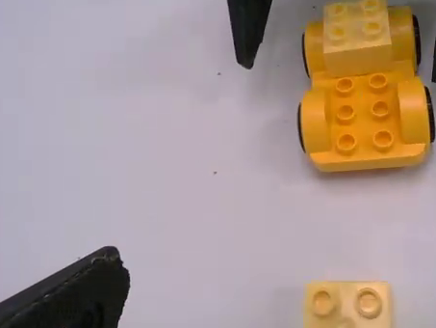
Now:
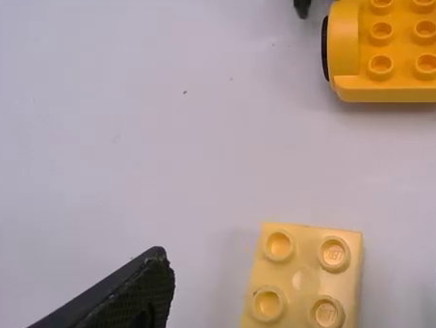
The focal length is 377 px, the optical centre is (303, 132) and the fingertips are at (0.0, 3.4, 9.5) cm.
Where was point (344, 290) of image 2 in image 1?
out of view
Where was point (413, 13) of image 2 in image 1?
[370, 94]
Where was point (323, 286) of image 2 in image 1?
out of view
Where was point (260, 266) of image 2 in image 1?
[309, 321]
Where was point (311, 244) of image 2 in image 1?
[348, 297]
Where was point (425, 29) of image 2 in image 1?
[380, 108]
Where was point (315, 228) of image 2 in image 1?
[349, 282]
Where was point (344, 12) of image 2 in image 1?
[312, 101]
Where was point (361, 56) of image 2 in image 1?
[331, 135]
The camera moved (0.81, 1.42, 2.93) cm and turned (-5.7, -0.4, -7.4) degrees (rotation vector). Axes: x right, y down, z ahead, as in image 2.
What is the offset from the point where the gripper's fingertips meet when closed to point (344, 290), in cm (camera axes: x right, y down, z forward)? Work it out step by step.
In image 1: out of view, so can't triangulate
Depth ≈ 10.6 cm
Right of the camera = (x - centre x) · depth / focal length = (344 - 303) · 10.6 / 377 = 1.2 cm
Down from the camera = (y - centre y) · depth / focal length = (290 - 132) · 10.6 / 377 = 4.4 cm
From the fingertips = (right, down, depth) - fingertips = (1.2, 4.4, 10.6) - (0.0, 3.4, 9.5) = (1.2, 1.0, 1.1) cm
Between the fingers? maybe
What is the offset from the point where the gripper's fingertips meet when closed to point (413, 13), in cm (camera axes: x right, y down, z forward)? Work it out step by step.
In image 1: (370, 94)
Lens distortion: small
With the camera's turn undone = (370, 94) rotated by (5.7, 0.4, 7.4) degrees = (381, 65)
Disparity in y = 65 - 13 = 52 px
Pixels from centre = 65 - 132 = -67 px
Depth = (focal length · move down - pixels from centre · move ahead) / disparity = (377 · 1.42 - (-67) · 2.93) / 52 = (535.34 - (-196.31)) / 52 = 731.65 / 52 = 14.1 cm
Right of the camera = (x - centre x) · depth / focal length = (413 - 303) · 14.1 / 377 = 4.1 cm
Down from the camera = (y - centre y) · depth / focal length = (13 - 132) · 14.1 / 377 = -4.5 cm
From the fingertips = (right, down, depth) - fingertips = (4.1, -4.5, 14.1) - (0.0, 3.4, 9.5) = (4.1, -7.9, 4.6) cm
Between the fingers? no
